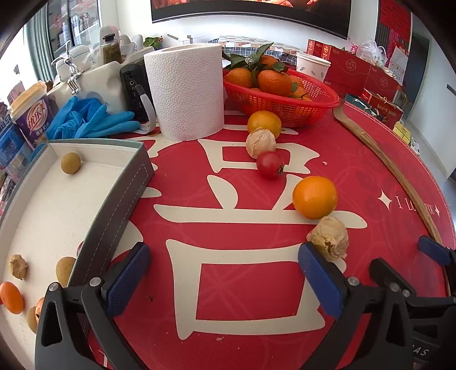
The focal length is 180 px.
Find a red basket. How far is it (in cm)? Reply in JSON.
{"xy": [295, 112], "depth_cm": 16.2}
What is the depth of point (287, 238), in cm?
11.8
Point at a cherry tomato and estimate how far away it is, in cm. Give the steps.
Location: (270, 162)
Edge pixels: (263, 151), (276, 177)
Size in the image = sqrt((276 - 263)**2 + (177 - 151)**2) = 29 px
Actual size ~ 2.4 cm
Depth = focal length * actual size / size in the image = 180 * 2.4 / 29 = 14.9 cm
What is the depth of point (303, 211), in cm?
11.2
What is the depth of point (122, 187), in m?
0.109
